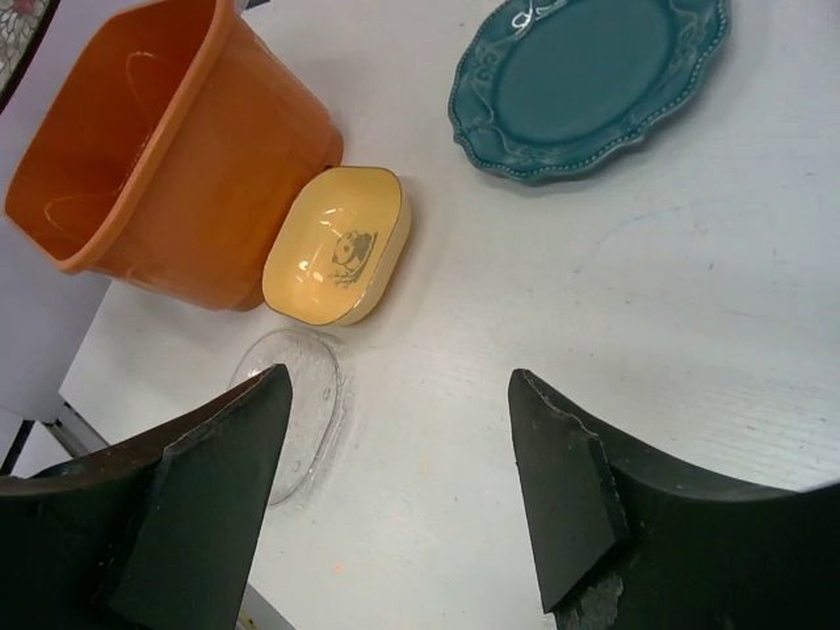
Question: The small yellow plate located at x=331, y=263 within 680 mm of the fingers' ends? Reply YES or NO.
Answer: YES

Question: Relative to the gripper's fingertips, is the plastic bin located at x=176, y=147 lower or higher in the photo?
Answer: higher

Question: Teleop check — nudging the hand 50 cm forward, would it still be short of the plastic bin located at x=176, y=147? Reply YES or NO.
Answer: NO

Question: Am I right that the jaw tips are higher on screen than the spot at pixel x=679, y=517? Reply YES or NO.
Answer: YES

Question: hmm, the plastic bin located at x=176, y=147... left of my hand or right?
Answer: left

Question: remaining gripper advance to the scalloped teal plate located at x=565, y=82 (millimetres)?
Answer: 304 mm

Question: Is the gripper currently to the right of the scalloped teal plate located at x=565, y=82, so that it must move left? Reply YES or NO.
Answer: NO

